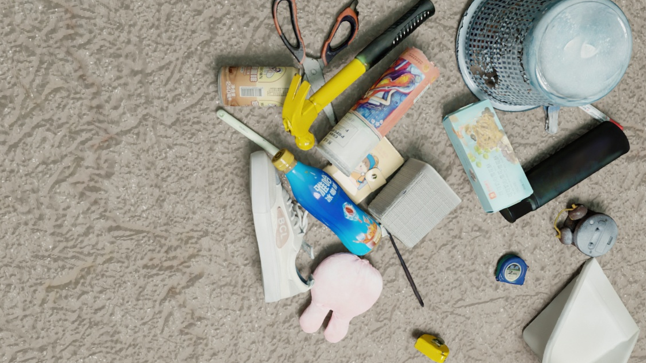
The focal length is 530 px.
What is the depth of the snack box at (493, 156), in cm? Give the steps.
Edge pixels: (463, 106), (511, 206)
True size parallel to the image plane ≈ 18.0 cm
Size in pixels = sqrt((511 - 463)^2 + (206 - 106)^2) = 111 px
Distance = focal length * true size / size in pixels = 530 * 18.0 / 111 = 85.9 cm
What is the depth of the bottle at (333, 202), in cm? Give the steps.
Edge pixels: (276, 152), (373, 248)
True size parallel to the image plane ≈ 21.1 cm
Size in pixels = sqrt((373 - 276)^2 + (248 - 152)^2) = 136 px
Distance = focal length * true size / size in pixels = 530 * 21.1 / 136 = 82.2 cm
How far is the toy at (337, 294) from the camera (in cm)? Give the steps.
Edge pixels: (358, 256), (325, 339)
True size parallel to the image plane ≈ 15.0 cm
Size in pixels = sqrt((358 - 325)^2 + (339 - 256)^2) = 89 px
Distance = focal length * true size / size in pixels = 530 * 15.0 / 89 = 89.3 cm
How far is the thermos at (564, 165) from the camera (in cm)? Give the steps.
Edge pixels: (500, 211), (623, 132)
True size parallel to the image plane ≈ 25.5 cm
Size in pixels = sqrt((623 - 500)^2 + (211 - 132)^2) = 146 px
Distance = focal length * true size / size in pixels = 530 * 25.5 / 146 = 92.6 cm
